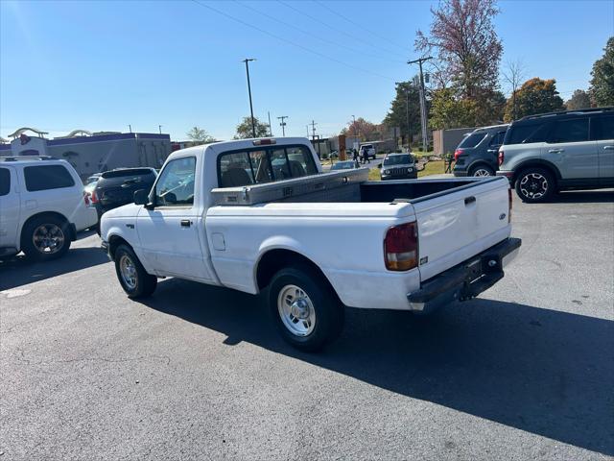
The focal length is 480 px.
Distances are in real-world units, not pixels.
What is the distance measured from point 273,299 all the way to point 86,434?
6.07ft

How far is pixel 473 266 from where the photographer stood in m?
4.07

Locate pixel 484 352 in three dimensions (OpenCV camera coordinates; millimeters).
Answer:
(1536, 1061, 4133)

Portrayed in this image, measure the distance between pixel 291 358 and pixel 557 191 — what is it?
972cm

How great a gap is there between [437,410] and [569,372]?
3.88 ft

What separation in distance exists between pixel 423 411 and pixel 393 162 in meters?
20.7

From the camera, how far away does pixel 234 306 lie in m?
5.99

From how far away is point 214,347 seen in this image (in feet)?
15.7

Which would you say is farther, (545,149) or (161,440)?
(545,149)

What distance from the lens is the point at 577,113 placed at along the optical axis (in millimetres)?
10758

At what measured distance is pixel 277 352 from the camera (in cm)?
453

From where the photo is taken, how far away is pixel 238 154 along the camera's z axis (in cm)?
533

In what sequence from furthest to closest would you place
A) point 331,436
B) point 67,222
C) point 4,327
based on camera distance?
point 67,222
point 4,327
point 331,436

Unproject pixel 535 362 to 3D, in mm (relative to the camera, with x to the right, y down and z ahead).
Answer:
(1869, 1078, 3891)

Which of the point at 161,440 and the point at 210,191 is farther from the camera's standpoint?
the point at 210,191

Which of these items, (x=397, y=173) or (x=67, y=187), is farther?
(x=397, y=173)

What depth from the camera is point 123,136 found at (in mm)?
55500

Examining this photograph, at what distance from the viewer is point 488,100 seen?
38.0m

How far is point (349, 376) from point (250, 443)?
43.2 inches

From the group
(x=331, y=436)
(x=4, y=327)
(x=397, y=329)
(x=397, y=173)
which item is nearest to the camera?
(x=331, y=436)

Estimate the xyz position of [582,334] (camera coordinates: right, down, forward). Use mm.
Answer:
(2511, 948, 4336)

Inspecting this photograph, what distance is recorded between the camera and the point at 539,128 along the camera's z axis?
36.7ft

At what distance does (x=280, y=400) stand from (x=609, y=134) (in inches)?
398
